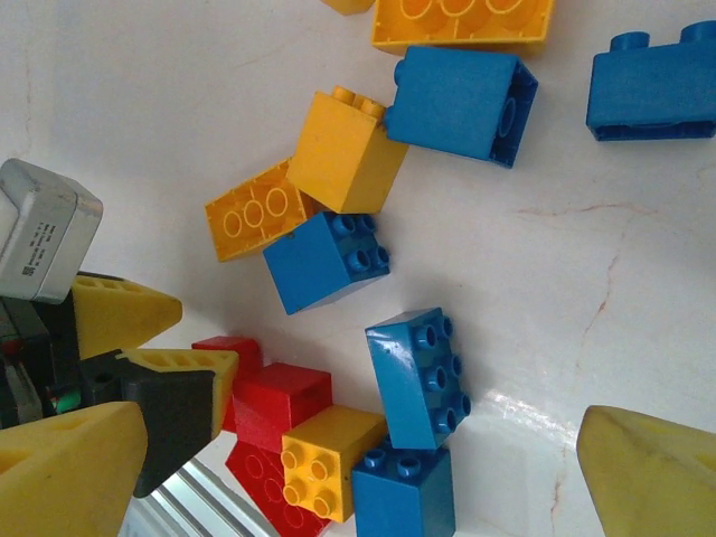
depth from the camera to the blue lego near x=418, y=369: 0.161m.
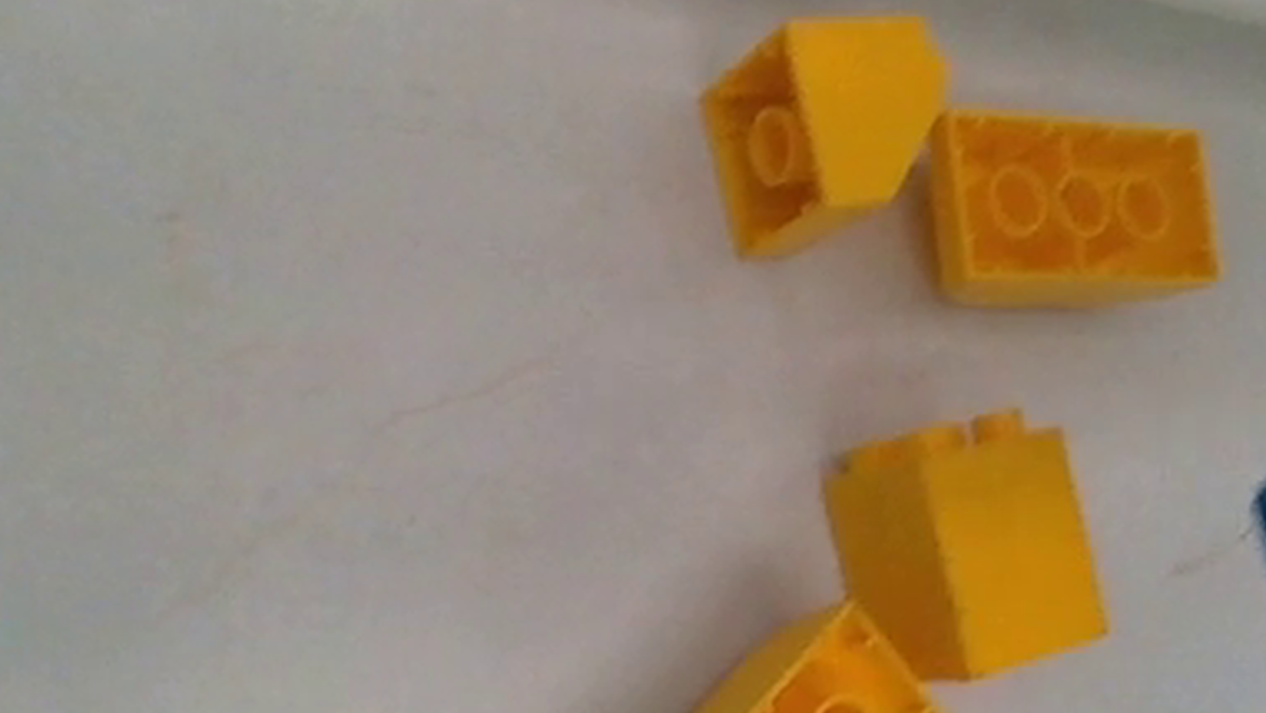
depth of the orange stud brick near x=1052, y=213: 0.247m.
